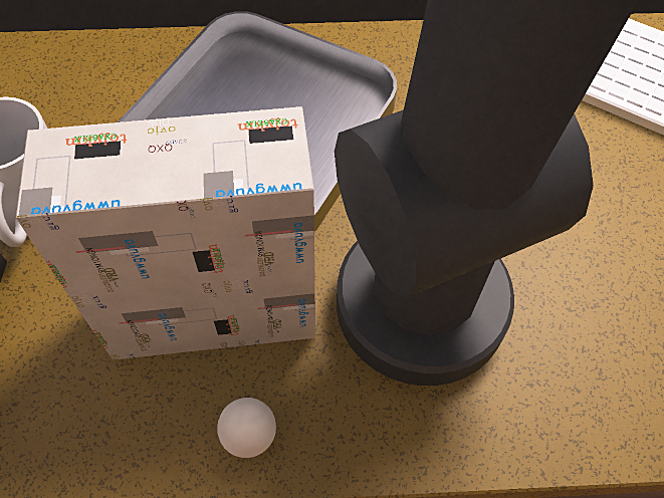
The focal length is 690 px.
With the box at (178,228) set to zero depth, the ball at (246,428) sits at 0.08 meters.
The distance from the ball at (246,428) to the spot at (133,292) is 0.12 meters.
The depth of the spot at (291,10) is 0.97 meters.
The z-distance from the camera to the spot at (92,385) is 0.54 meters.
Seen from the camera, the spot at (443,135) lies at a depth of 0.34 meters.
